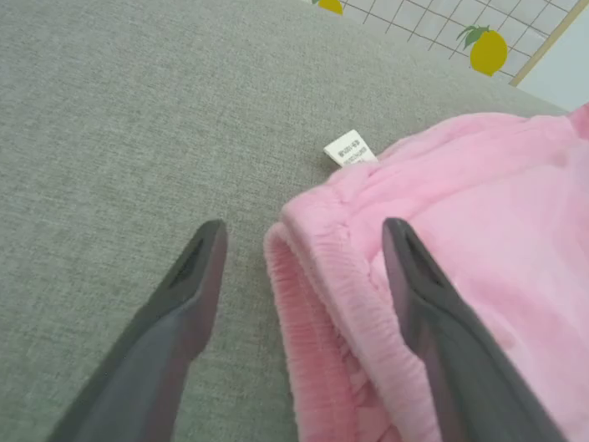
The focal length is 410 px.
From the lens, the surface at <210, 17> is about 23.7 cm away.
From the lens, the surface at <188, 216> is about 15.0 cm away.
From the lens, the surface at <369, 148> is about 20.6 cm away.
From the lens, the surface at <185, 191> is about 15.6 cm away.
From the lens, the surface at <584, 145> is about 27.7 cm away.
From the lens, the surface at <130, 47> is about 19.5 cm away.
